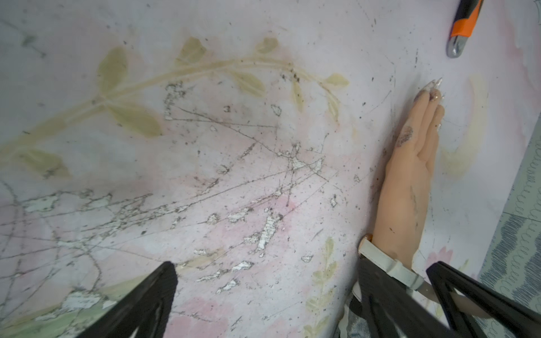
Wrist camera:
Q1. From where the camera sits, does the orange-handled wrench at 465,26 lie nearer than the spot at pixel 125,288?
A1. nope

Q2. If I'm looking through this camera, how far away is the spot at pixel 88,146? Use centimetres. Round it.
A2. ~11 cm

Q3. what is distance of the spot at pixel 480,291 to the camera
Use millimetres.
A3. ~156 mm

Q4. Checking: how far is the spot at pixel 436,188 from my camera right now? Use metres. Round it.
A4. ~0.30 m

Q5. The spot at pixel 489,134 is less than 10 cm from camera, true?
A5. nope

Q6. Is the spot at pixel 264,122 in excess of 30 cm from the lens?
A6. nope

